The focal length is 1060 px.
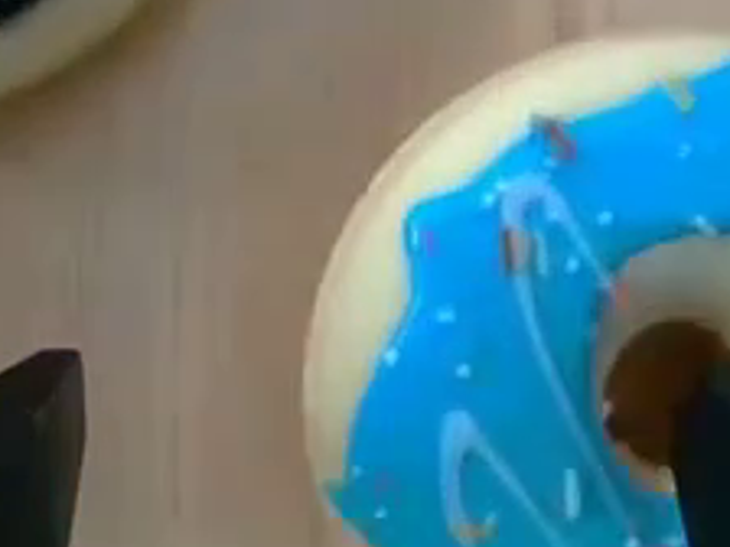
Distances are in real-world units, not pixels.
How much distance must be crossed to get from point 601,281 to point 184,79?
2.32 inches

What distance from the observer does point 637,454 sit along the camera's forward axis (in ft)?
0.379

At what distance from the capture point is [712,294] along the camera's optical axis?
0.378 ft

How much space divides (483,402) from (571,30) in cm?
5.5

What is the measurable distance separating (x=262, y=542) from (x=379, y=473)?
0.037 meters

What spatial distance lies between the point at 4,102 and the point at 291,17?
3.9cm

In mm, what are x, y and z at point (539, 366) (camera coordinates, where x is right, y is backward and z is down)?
(18, -113, 10)

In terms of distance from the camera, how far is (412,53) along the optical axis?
0.137 m

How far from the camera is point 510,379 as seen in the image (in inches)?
4.43

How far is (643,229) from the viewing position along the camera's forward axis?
0.367ft

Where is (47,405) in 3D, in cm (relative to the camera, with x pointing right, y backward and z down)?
(-2.8, -9.1, 1.1)

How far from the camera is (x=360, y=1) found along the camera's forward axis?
13.6 cm

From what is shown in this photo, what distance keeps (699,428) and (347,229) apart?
0.046 meters

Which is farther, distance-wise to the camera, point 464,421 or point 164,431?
point 164,431

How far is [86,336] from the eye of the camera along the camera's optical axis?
0.137m

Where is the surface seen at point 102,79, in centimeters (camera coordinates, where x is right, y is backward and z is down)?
(-3.4, -13.4, -2.5)

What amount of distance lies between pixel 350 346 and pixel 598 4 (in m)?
0.058

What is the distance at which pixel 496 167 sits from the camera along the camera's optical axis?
0.112m

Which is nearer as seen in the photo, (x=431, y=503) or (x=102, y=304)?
(x=431, y=503)

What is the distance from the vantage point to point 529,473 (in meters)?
0.113
